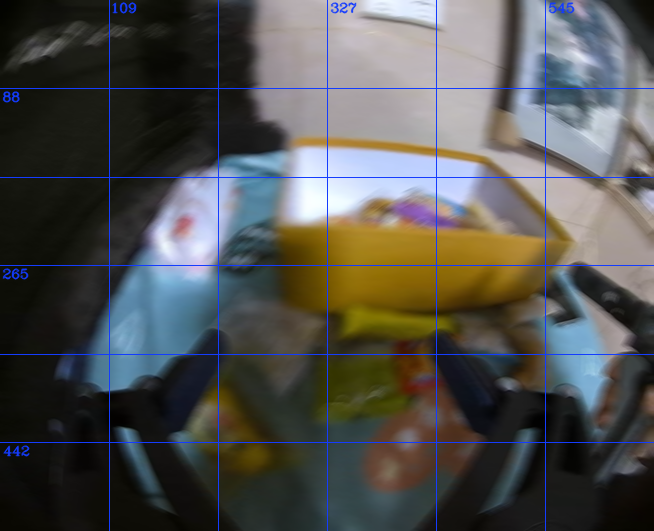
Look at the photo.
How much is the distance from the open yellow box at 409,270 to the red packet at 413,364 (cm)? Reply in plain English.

That's roughly 8.5 cm.

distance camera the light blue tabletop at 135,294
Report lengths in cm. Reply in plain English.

Depth: 22.6 cm.

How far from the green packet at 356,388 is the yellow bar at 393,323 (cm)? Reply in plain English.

Roughly 6.6 cm in a straight line.

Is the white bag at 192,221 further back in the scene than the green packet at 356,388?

Yes.

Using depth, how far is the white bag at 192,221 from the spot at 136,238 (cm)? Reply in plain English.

Straight line: 8.1 cm.

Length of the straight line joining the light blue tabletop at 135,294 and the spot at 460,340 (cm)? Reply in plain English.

About 35.4 cm.

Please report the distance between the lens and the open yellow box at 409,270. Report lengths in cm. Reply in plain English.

19.9 cm or so.

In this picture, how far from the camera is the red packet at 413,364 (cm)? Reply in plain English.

Roughly 20.0 cm.

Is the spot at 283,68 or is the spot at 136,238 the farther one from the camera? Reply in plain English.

The spot at 283,68, it's more distant.

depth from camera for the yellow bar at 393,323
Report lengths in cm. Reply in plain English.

That's 21.2 cm.

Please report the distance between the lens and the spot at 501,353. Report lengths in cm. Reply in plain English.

19.3 cm from the camera.

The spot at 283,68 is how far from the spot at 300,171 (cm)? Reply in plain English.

Looks like 28.4 cm.

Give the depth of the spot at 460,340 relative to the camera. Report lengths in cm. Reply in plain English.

Close to 21.3 cm.

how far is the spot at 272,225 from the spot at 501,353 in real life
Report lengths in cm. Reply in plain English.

Looks like 33.7 cm.

